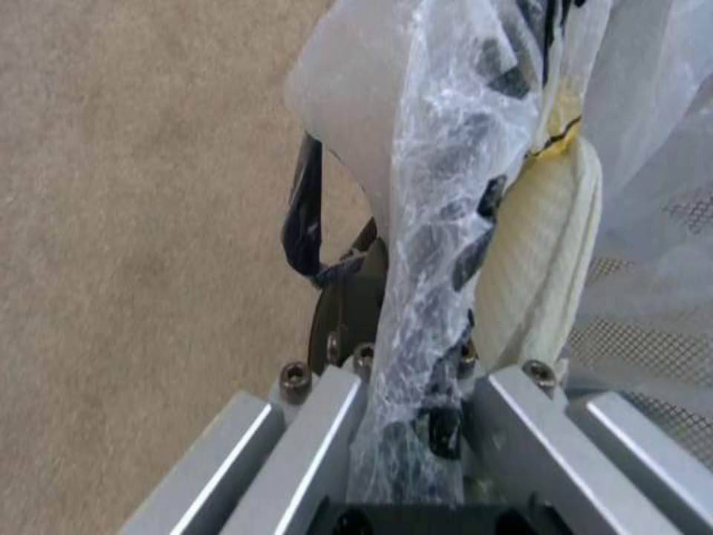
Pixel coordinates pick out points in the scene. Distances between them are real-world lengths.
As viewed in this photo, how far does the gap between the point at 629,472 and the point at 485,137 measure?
2.33 inches

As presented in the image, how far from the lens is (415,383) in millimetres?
87

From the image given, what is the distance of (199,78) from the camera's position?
1.543 ft

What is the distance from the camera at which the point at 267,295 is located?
393 mm

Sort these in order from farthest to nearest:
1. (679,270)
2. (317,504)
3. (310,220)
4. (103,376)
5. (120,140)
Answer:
(120,140), (103,376), (679,270), (310,220), (317,504)

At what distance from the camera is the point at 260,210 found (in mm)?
422

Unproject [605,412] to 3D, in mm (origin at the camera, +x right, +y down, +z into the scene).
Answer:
(54, 23, 78)

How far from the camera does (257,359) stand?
1.222ft

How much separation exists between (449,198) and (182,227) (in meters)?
0.376

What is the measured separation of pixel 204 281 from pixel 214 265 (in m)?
0.017

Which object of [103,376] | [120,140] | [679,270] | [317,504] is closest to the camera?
[317,504]

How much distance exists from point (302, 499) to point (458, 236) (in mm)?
53

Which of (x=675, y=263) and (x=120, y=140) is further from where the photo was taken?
(x=120, y=140)

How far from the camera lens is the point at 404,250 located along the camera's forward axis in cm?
8.6

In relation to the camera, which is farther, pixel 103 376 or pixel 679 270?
pixel 103 376

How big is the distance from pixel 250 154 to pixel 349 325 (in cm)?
36.1

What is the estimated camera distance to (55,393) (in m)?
0.321

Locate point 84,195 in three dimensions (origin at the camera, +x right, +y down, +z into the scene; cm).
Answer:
(-30.0, -6.2, 39.1)

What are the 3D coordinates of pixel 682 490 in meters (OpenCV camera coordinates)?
(0.057, 0.029, 0.063)

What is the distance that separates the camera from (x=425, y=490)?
0.089 m

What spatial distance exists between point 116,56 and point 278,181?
245mm

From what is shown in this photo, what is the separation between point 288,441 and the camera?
0.242ft

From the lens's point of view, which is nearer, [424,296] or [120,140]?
[424,296]
